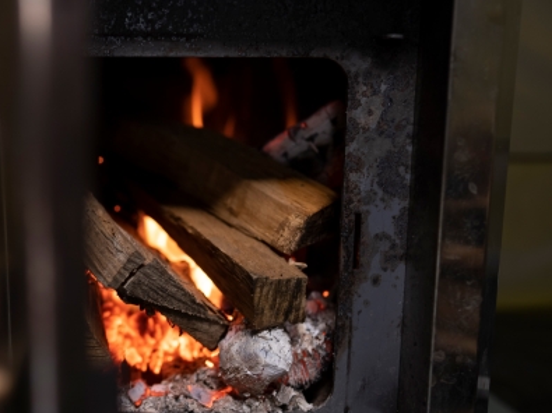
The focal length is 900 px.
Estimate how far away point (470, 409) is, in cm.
45.3
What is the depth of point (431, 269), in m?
0.45
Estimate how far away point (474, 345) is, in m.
0.45
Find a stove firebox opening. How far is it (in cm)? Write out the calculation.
Pixel: (217, 233)
Endpoints: (211, 412), (222, 57)
Size in the image = √((222 − 211)² + (412 − 57)²) = 355 px
True size ≈ 20.0 cm
Depth = focal length × true size / size in the image = 900 × 20.0 / 355 = 50.7 cm
